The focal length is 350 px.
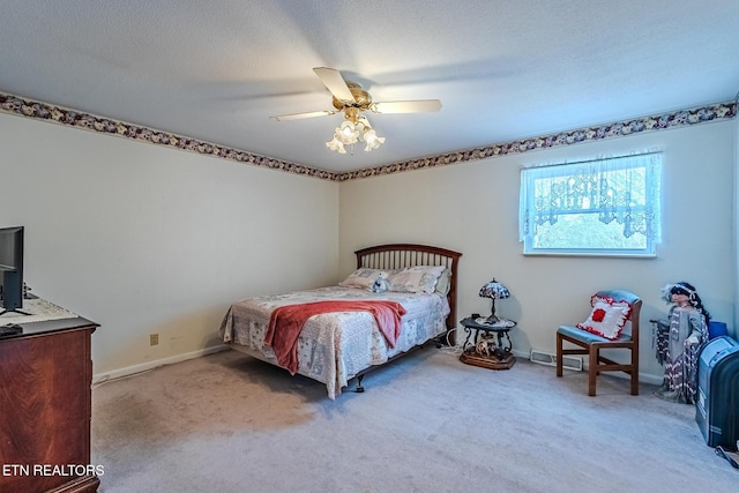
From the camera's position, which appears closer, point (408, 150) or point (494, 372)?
point (494, 372)

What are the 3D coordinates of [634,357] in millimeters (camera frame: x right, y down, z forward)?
(2231, 933, 2916)

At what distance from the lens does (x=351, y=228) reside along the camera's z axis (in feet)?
18.3

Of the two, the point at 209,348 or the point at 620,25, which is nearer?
the point at 620,25

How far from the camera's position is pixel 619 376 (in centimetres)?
333

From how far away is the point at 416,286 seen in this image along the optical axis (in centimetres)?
420

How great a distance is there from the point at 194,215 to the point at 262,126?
4.34 ft

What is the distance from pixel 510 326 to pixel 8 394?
12.2 ft

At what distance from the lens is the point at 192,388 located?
304cm

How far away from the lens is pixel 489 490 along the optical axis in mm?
1796

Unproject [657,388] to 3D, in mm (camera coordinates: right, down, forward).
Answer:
(2534, 1249, 3047)

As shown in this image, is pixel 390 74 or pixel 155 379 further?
pixel 155 379

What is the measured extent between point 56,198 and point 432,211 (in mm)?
3897

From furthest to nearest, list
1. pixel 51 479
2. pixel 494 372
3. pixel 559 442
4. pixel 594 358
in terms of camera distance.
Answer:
pixel 494 372 → pixel 594 358 → pixel 559 442 → pixel 51 479

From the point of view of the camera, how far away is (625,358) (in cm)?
330

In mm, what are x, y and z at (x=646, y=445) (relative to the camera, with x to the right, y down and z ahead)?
(1745, 1253, 2186)

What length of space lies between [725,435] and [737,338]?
3.42 ft

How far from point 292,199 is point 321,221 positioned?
650 millimetres

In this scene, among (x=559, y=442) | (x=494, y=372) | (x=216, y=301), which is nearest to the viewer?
(x=559, y=442)

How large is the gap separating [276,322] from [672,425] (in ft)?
10.1

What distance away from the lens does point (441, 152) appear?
444 cm

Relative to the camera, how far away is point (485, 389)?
3041 mm

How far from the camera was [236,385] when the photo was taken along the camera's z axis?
10.2 ft
